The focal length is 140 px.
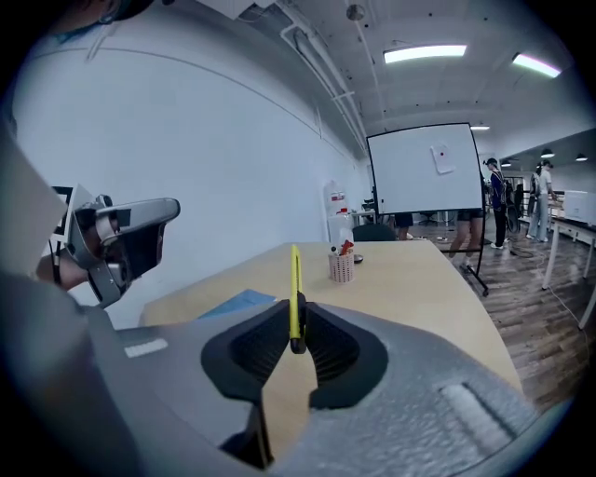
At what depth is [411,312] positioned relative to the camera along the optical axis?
24.4 cm

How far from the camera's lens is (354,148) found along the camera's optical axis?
3.969 meters

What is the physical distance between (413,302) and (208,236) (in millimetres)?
859

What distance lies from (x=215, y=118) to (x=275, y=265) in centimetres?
96.2

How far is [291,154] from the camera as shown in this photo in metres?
1.277

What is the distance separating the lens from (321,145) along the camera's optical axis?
1911mm

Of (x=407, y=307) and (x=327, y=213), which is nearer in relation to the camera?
(x=407, y=307)

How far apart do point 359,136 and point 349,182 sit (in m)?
1.207

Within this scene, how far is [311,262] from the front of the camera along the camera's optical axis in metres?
0.662

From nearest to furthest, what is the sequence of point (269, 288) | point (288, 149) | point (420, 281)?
point (420, 281) → point (269, 288) → point (288, 149)

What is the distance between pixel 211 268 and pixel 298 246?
0.570m

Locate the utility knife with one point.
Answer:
[295,289]

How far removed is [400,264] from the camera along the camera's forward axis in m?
0.470

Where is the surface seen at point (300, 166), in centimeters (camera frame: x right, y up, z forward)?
(0.5, 74.1, 140.8)

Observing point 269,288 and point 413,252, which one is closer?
point 269,288

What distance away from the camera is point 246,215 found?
0.861 meters

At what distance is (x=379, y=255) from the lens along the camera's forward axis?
1.926 feet

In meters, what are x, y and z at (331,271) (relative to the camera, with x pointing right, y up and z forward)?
(0.105, -0.117, 0.446)
